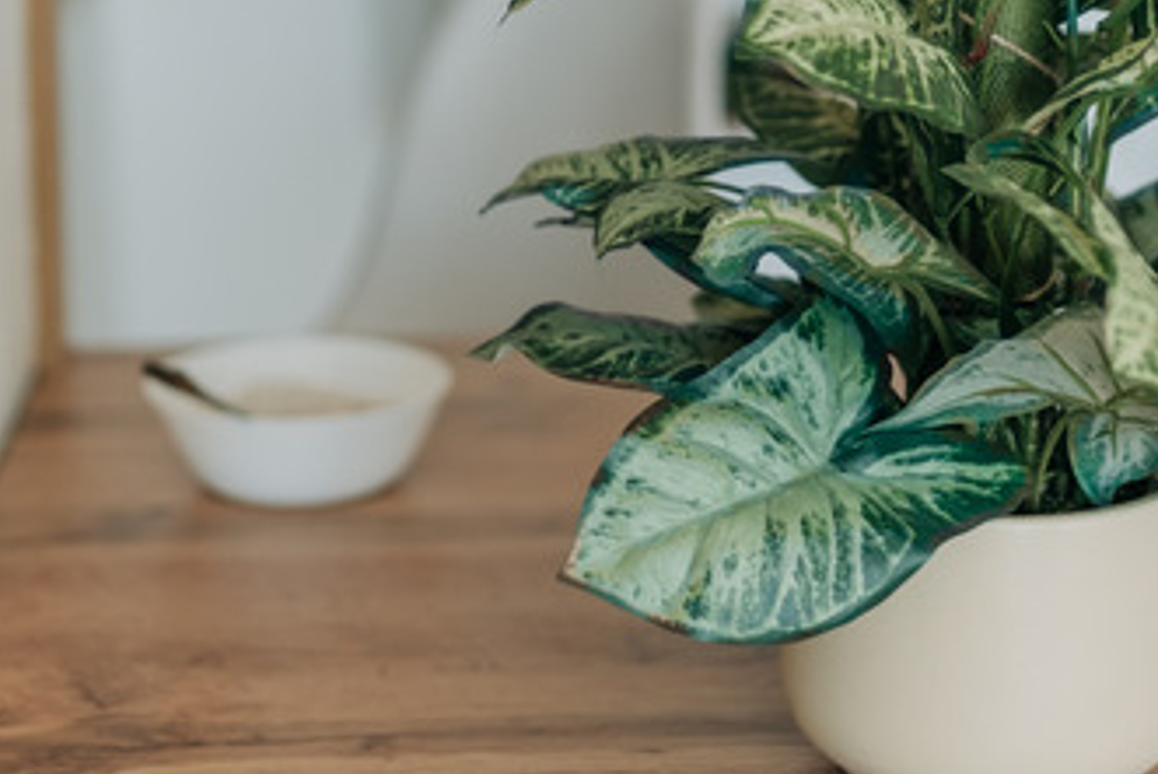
Ranking the white ceramic bowl at column 302, row 415 and the tall leaf at column 778, row 492 by depth, the farther comes out as the white ceramic bowl.
Taking depth into account, the green foliage at column 1026, row 92 and the white ceramic bowl at column 302, row 415 are 1.8 ft apart.
Taking depth into account, pixel column 1040, row 579 and pixel column 827, row 569 are 0.4 ft apart.
